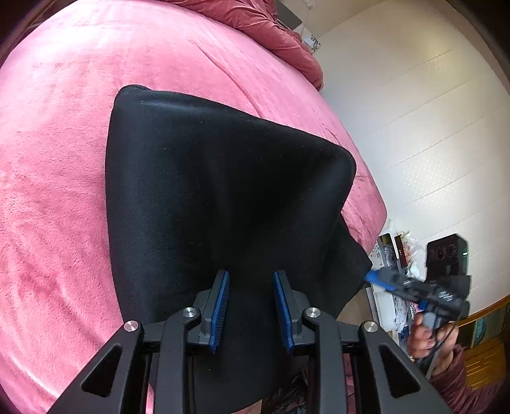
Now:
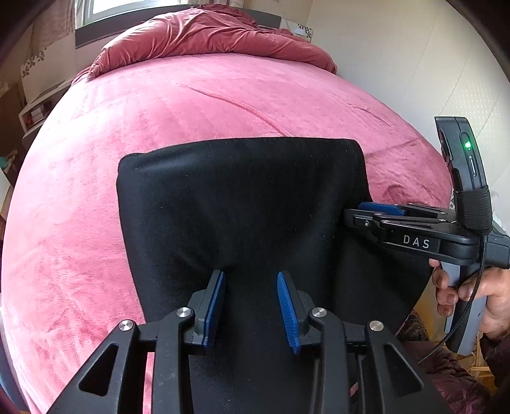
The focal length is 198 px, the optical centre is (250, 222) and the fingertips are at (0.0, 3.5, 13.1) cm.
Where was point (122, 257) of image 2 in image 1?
[90, 192]
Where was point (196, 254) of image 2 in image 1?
[195, 212]
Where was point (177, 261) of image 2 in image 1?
[170, 215]
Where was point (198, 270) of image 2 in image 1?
[193, 227]
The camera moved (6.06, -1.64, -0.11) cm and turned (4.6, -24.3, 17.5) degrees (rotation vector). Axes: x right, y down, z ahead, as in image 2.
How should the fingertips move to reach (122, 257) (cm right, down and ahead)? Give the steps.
Same point in image 1: (90, 192)
Lens distortion: too large to triangulate
Estimated depth ≈ 17.2 cm
Right of the camera ≈ -13.3 cm
Down from the camera ≈ 3.6 cm
Offset = (right, down, depth) − fingertips = (-13.3, 3.6, 17.2) − (0.0, 3.5, 13.1) = (-13.3, 0.1, 4.1) cm
Between the fingers? no
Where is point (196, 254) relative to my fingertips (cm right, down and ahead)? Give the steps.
Same point in image 1: (195, 212)
Lens distortion: small
With the camera's turn undone = (195, 212) rotated by (-4.6, 24.3, -17.5) degrees = (281, 232)
Disparity in x = 281 − 196 = 85 px
Pixels from centre = 281 − 250 = 31 px
Depth = (focal length × move right − pixels from centre × move ahead) / disparity = (198 × 6.06 − 31 × (-0.11)) / 85 = (1199.88 − (-3.41)) / 85 = 1203.29 / 85 = 14.2 cm
Right of the camera ≈ -4.0 cm
Down from the camera ≈ 2.3 cm
Offset = (right, down, depth) − fingertips = (-4.0, 2.3, 14.2) − (0.0, 3.5, 13.1) = (-4.0, -1.2, 1.1) cm
Between the fingers? maybe
